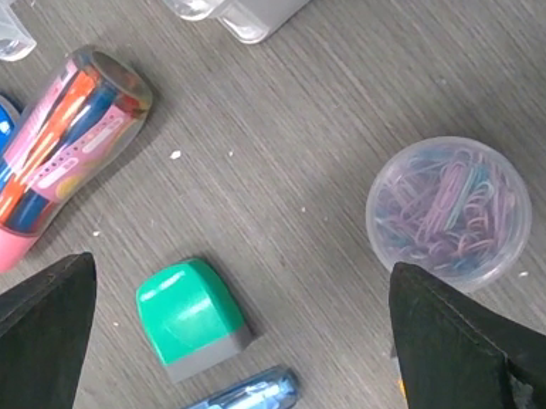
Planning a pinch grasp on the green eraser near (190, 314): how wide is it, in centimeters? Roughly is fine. Best guess: 5 cm.
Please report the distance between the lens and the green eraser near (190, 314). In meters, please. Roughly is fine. I'd say 0.29 m.
